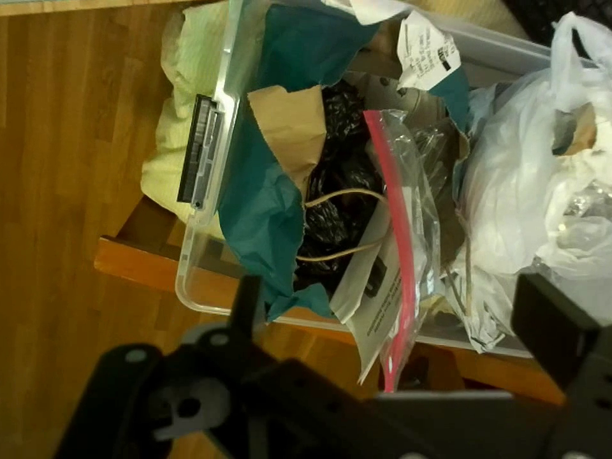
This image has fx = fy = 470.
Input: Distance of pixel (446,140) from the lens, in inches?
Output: 19.9 in
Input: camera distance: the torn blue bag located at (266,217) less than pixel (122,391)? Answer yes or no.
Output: no
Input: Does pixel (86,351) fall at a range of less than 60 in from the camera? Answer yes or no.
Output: no
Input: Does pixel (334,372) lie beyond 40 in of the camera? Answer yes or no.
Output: yes
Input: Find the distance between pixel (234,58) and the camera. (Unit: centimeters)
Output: 47.0 cm
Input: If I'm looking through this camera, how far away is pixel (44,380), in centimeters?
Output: 224.9 cm
